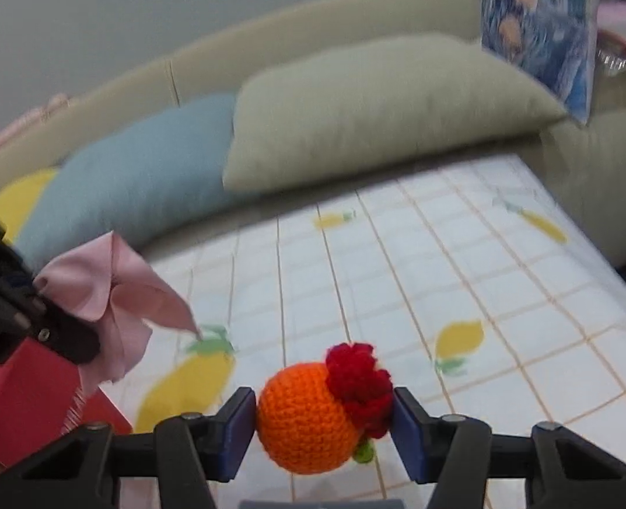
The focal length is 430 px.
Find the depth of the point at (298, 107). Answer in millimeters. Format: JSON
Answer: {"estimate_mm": 545}
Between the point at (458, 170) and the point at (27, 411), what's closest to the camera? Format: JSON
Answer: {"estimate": "point at (27, 411)"}
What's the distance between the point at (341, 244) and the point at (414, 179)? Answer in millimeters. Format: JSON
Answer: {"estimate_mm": 143}
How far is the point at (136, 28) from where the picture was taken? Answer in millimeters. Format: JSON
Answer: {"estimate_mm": 1198}
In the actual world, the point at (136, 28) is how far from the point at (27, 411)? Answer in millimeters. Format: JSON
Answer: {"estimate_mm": 1362}
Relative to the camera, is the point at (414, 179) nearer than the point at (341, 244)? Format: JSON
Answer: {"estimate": false}
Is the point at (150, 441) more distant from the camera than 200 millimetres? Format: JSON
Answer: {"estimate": false}
